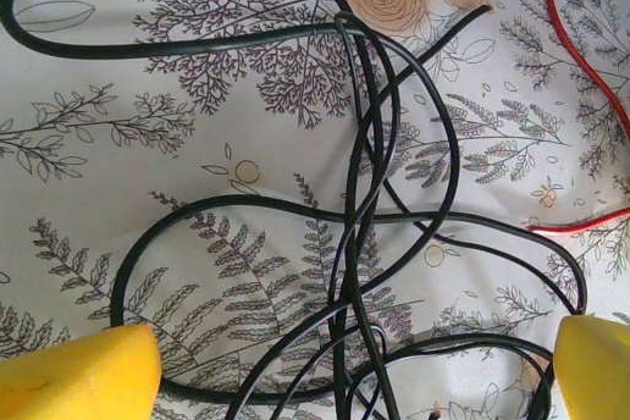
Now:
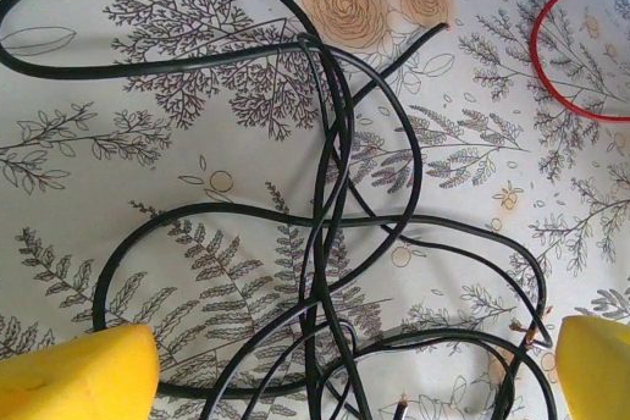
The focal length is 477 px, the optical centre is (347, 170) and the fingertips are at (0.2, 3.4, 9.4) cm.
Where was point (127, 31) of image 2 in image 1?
[150, 7]
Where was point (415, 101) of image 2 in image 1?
[453, 90]
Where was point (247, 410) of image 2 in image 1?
[273, 417]
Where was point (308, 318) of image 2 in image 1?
[337, 320]
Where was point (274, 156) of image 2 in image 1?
[304, 146]
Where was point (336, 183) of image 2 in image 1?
[368, 176]
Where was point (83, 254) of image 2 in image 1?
[101, 247]
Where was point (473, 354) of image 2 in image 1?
[506, 360]
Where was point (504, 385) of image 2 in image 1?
[539, 392]
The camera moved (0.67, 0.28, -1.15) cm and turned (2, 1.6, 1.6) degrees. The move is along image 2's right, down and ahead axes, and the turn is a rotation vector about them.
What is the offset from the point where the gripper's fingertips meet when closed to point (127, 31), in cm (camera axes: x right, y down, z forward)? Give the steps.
Same point in image 1: (150, 7)
Lens distortion: small
Corrected for the turn = (150, 7) rotated by (-2, -1.6, -1.6) degrees = (132, 29)
Parallax in x = 132 - 127 = 5 px, too small to triangulate
Depth ~ 15.2 cm
Right of the camera = (x - centre x) * depth / focal length = (127 - 347) * 15.2 / 477 = -7.0 cm
Down from the camera = (y - centre y) * depth / focal length = (31 - 170) * 15.2 / 477 = -4.4 cm
From the fingertips = (right, down, depth) - fingertips = (-7.0, -4.4, 15.2) - (0.2, 3.4, 9.4) = (-7.2, -7.8, 5.8) cm
Is that point where the fingertips would close? no
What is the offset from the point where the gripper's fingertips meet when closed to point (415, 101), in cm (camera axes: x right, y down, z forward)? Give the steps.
Same point in image 1: (453, 90)
Lens distortion: small
Corrected for the turn = (453, 90) rotated by (-2, -1.6, -1.6) degrees = (437, 105)
Parallax in x = 437 - 415 = 22 px
Pixels from centre = 437 - 347 = 90 px
Depth = (focal length * move right - pixels from centre * move ahead) / parallax = (477 * 0.67 - 90 * (-1.15)) / 22 = (319.59 - (-103.5)) / 22 = 423.09 / 22 = 19.2 cm
Right of the camera = (x - centre x) * depth / focal length = (415 - 347) * 19.2 / 477 = 2.7 cm
Down from the camera = (y - centre y) * depth / focal length = (101 - 170) * 19.2 / 477 = -2.8 cm
From the fingertips = (right, down, depth) - fingertips = (2.7, -2.8, 19.2) - (0.2, 3.4, 9.4) = (2.5, -6.2, 9.8) cm
Is that point where the fingertips would close? no
